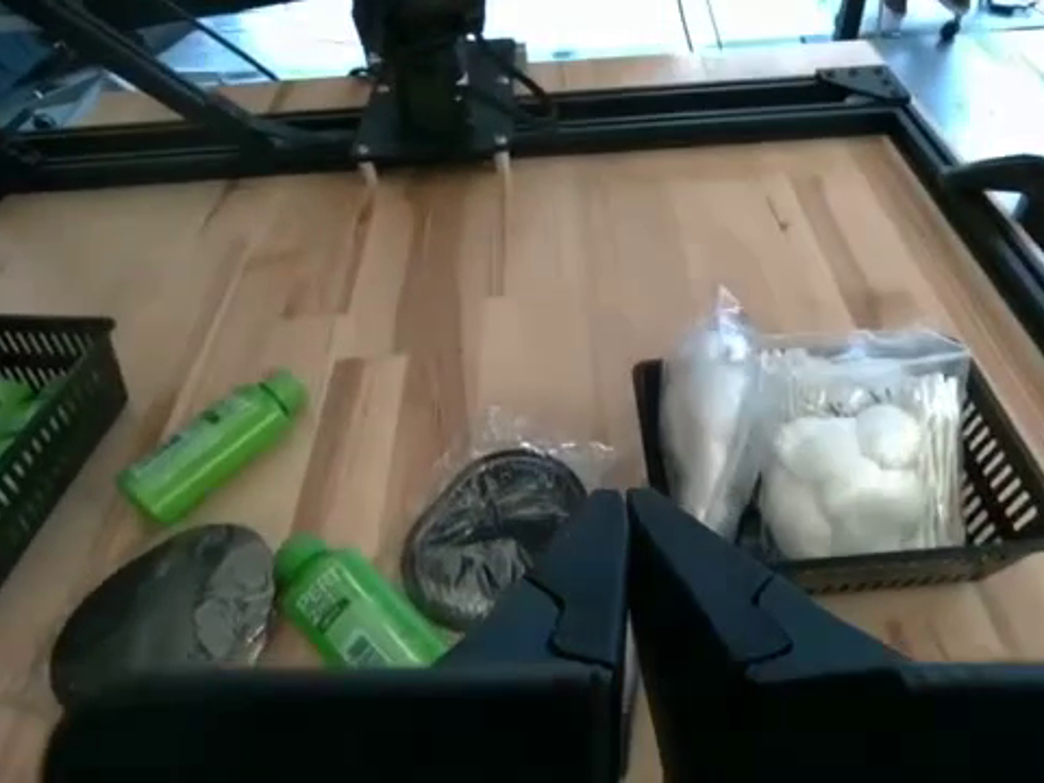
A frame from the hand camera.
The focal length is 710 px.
### How long is the small green bottle located at (231,433) in reality in centimetres?
9.6

### For my lab report, what is the width of the small green bottle located at (231,433) in centimetres?
3.4

### How far away does the small green bottle located at (231,433) sit from the point where this was shot in centimetres?
35.6

